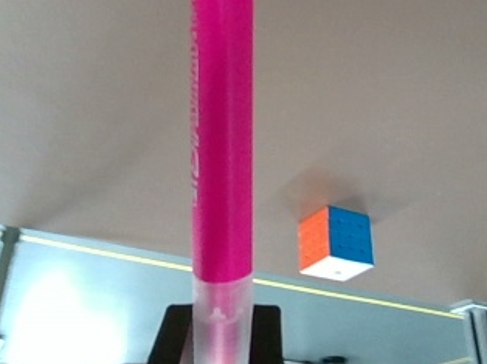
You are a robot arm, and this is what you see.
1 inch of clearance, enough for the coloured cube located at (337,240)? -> No.
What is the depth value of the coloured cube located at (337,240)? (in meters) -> 0.655 meters.
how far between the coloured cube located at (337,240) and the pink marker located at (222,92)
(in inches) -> 21.8 inches.
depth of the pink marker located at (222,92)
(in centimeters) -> 12.8 centimeters.
